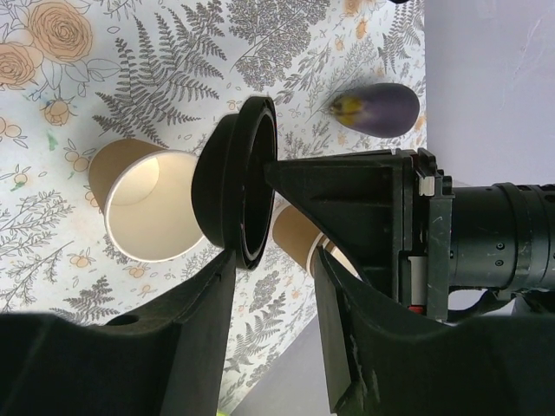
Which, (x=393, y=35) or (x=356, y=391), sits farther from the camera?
(x=393, y=35)

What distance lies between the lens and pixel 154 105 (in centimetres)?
30.4

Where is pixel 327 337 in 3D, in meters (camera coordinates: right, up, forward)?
(0.016, -0.041, 0.110)

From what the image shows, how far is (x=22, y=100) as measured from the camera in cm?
24.0

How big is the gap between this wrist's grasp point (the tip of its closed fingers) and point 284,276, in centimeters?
40.5

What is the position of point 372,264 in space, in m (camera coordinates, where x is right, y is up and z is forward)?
(0.054, -0.030, 0.195)

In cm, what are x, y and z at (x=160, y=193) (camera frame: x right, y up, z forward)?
(-11.0, 1.7, 32.1)

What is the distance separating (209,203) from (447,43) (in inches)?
23.96

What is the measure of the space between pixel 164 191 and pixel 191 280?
9.14 inches

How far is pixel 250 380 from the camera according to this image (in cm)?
60.3

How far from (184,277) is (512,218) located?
1.111 ft

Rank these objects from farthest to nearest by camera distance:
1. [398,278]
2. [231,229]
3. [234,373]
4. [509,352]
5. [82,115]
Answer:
[234,373]
[82,115]
[398,278]
[231,229]
[509,352]

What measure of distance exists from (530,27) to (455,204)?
488 millimetres

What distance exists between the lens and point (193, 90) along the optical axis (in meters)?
0.323

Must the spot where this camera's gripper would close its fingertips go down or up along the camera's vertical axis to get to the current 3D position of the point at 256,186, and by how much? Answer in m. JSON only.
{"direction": "up", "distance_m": 0.035}

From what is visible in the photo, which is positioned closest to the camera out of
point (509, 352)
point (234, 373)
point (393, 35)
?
point (509, 352)

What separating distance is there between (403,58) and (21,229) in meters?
0.547

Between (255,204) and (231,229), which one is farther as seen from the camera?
(255,204)

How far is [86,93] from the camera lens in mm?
265

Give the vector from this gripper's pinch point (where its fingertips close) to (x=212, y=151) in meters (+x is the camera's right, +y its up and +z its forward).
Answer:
(-0.029, 0.047, 0.006)

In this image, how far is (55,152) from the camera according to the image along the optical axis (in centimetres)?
26.6

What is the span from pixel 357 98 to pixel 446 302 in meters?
0.323

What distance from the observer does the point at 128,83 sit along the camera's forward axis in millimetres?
283

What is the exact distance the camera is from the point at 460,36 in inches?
22.03

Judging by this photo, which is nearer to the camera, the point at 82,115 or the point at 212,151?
the point at 212,151

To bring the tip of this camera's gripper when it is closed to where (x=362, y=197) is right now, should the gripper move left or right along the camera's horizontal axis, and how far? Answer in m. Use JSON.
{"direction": "right", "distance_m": 0.049}

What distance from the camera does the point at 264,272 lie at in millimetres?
509
